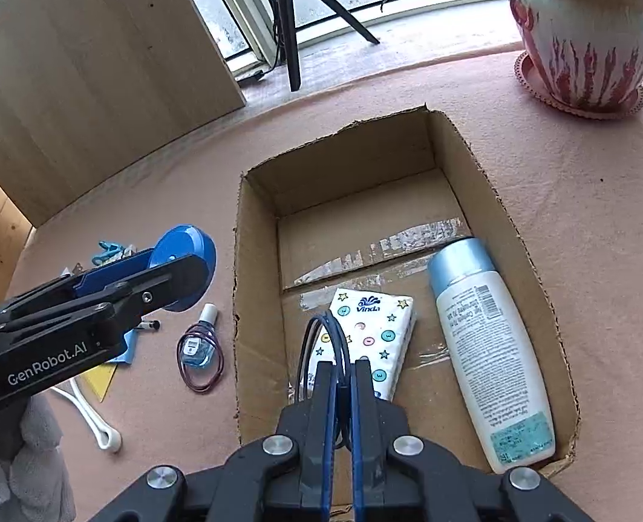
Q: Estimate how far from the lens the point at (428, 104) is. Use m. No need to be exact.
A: 0.36 m
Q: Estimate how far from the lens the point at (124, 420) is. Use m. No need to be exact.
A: 0.29 m
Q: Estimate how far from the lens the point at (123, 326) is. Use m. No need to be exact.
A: 0.12 m
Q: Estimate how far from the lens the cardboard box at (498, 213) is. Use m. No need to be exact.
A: 0.20 m
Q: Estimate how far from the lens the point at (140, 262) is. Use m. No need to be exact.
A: 0.20 m
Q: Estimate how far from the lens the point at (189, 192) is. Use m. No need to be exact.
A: 0.43 m
